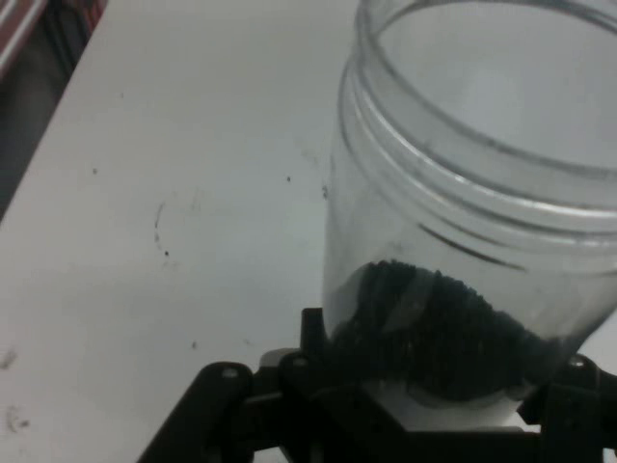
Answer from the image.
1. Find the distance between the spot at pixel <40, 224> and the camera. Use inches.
15.6 in
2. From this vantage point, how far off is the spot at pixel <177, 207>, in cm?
40.4 cm
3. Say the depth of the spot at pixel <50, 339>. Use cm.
34.2 cm
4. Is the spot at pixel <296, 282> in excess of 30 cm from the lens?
yes
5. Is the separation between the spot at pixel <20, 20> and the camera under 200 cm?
yes
